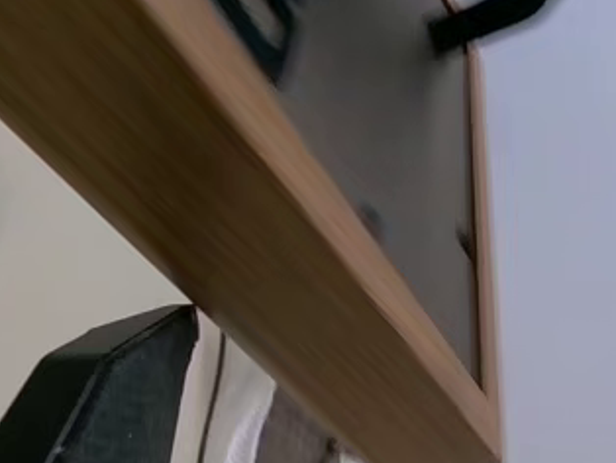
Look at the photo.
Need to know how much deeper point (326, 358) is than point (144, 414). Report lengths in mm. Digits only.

25

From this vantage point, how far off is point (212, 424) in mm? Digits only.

363

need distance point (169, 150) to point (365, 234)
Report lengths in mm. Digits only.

30

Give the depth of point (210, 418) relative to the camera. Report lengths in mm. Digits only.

371

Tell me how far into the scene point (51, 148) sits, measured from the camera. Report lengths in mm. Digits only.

88

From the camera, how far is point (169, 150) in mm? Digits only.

85

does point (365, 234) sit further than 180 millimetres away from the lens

no

